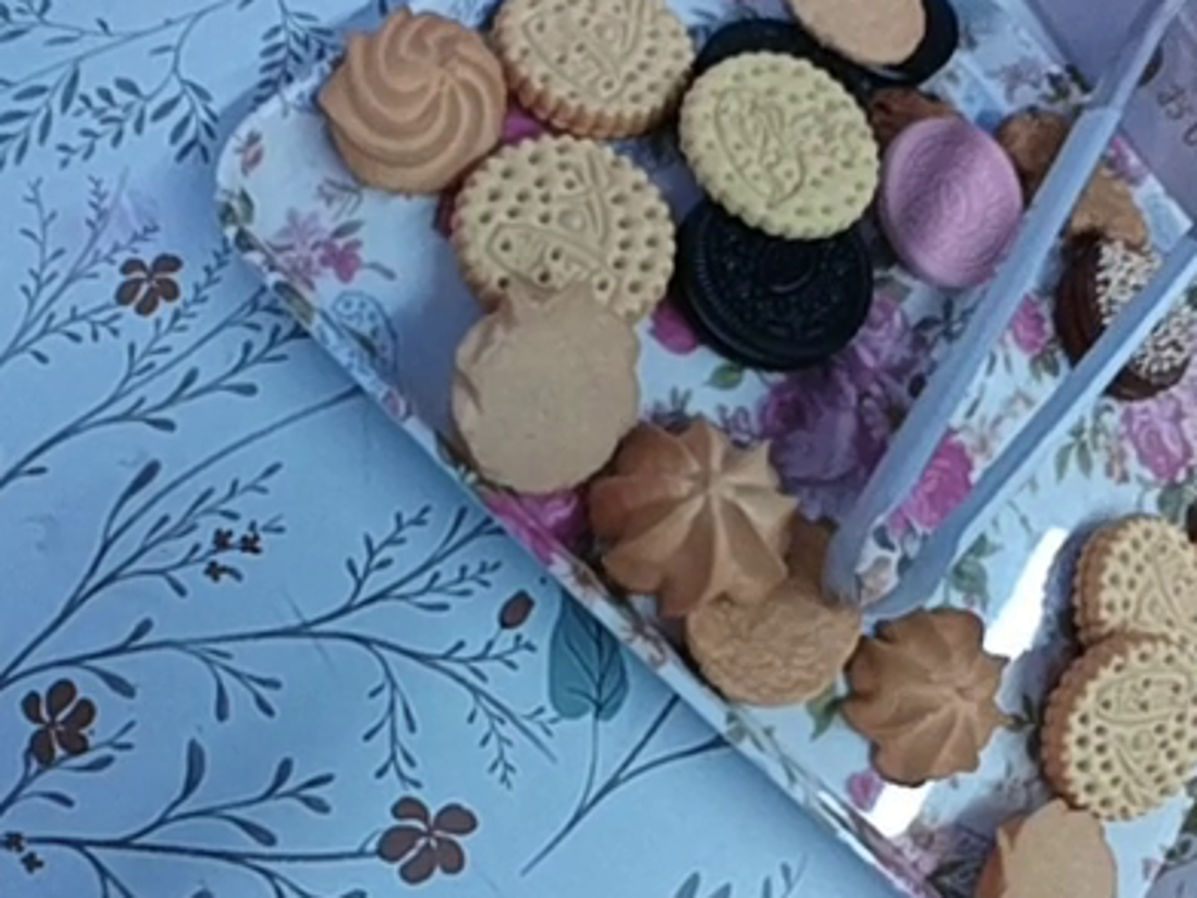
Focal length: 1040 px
(1) Which side of the image centre has room free of the golden cookie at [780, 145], left or right?
Solution: Left.
(2) If I pad the canvas so the golden cookie ends up centred, which side needs the extra padding, right or left?
Solution: Right.
